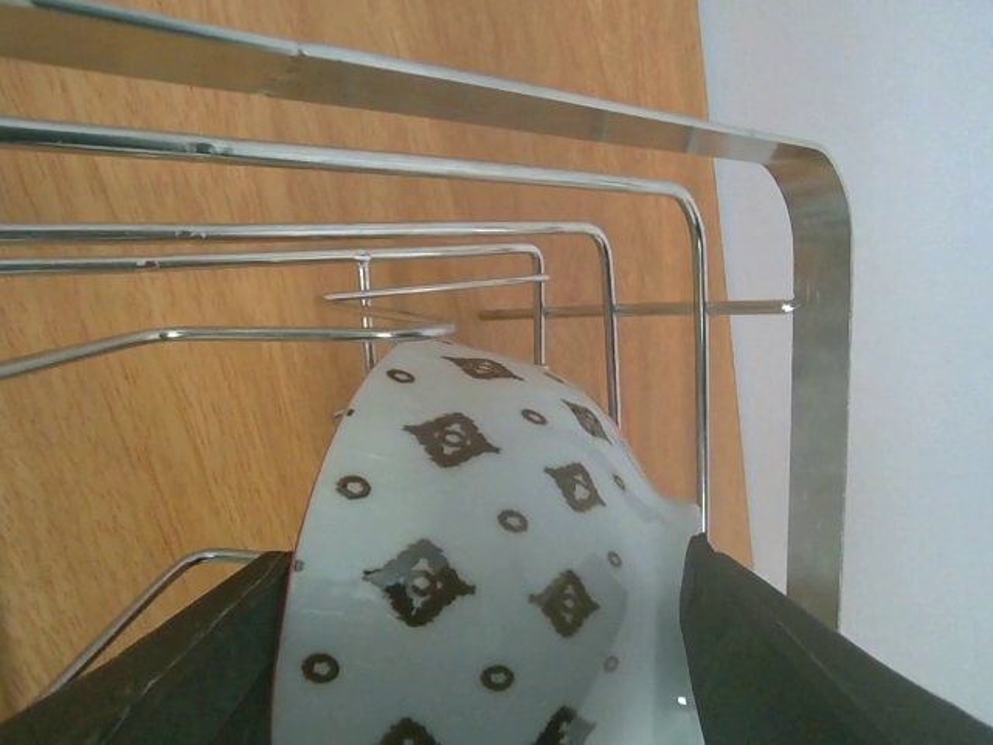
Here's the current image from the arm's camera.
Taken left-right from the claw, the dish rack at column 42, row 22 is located 0.038 m left.
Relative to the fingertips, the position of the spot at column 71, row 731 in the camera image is lower.
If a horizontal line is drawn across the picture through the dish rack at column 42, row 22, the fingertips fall below it.
